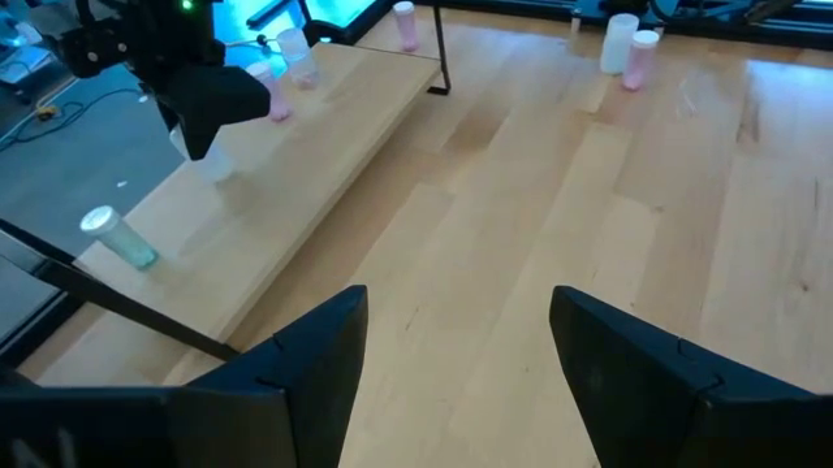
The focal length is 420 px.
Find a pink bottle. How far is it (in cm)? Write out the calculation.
Pixel: (646, 38)
Opposite edges: (632, 90), (647, 30)
Apparent size = √((647 − 632)² + (90 − 30)²) = 62 px
Physical size ≈ 6.7 cm
Distance from the camera = focal length × physical size ÷ apparent size = 420 × 6.7 ÷ 62 = 45.4 cm
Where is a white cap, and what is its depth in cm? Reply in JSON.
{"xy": [99, 220], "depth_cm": 33.8}
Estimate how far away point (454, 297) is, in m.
0.37
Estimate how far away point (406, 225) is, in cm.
42.8
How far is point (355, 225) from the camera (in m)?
0.44
